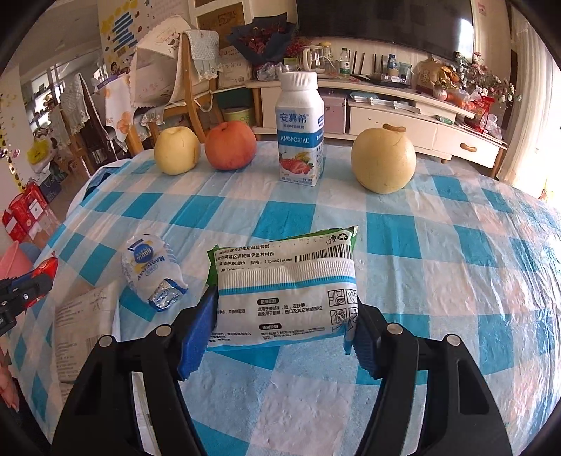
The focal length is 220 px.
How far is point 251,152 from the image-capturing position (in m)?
0.294

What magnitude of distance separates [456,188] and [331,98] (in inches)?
42.02

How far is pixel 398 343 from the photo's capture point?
61 millimetres

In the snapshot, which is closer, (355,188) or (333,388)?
(333,388)

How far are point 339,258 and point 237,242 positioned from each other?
0.126m

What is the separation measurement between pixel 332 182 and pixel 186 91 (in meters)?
1.294

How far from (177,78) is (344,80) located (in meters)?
1.009

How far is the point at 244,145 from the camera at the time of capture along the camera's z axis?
280mm

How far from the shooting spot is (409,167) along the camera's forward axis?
7.91 inches

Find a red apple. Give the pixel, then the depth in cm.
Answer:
(230, 146), 27.2 cm

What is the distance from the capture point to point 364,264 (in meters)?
0.178

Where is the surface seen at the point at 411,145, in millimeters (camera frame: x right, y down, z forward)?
(145, -98, 197)

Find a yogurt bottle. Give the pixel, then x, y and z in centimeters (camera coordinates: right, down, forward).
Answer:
(300,130), at (1.9, -10.9, 21.3)

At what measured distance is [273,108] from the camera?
1216 mm

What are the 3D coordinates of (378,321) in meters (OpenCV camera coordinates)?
(0.040, 0.037, 0.077)

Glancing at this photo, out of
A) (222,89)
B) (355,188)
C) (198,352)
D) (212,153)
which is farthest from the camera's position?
(222,89)

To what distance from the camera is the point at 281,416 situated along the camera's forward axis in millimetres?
101

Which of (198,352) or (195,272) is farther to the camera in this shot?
(195,272)

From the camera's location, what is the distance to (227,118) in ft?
4.630
